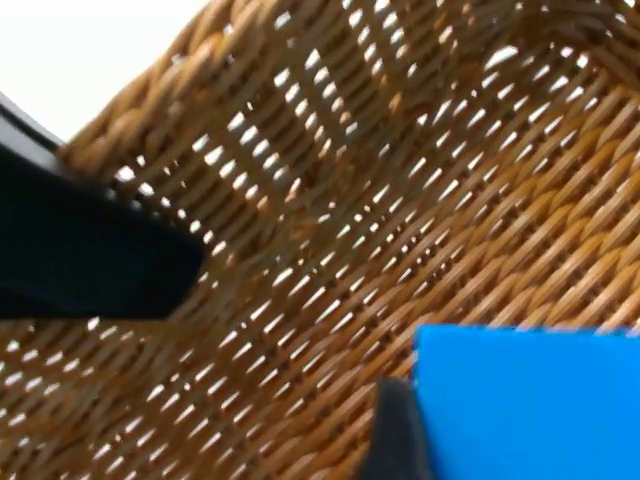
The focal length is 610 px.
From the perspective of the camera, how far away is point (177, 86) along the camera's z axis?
146 mm

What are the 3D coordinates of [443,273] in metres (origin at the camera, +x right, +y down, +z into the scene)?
(0.040, 0.005, 0.198)

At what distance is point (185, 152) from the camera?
0.15 meters

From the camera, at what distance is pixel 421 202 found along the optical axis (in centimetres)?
20.3

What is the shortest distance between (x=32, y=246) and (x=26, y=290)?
1.0cm

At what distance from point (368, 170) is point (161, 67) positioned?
0.08 metres

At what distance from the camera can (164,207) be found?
0.520 ft

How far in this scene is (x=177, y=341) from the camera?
0.19 metres

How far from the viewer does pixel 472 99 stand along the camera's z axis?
0.21 m

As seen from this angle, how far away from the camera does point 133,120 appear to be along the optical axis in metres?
0.14

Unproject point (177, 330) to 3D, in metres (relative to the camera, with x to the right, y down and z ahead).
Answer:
(-0.043, 0.022, 0.186)

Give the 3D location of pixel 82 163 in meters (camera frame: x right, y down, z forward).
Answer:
(-0.054, -0.021, 0.140)

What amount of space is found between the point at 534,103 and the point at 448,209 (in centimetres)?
4.8

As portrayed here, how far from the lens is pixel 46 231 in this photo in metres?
0.12

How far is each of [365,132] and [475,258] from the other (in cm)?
5.4

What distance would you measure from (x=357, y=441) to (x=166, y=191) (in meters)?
0.10

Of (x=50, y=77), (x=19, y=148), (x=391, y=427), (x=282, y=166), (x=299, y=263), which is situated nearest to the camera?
(x=391, y=427)

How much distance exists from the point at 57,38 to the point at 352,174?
0.27 meters

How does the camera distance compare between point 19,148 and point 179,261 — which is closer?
point 19,148

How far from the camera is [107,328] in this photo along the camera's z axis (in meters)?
0.17

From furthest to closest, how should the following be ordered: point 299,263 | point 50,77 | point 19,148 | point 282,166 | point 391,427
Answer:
point 50,77 → point 299,263 → point 282,166 → point 19,148 → point 391,427

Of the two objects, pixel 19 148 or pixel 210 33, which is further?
pixel 210 33

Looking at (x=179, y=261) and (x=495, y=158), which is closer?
(x=179, y=261)
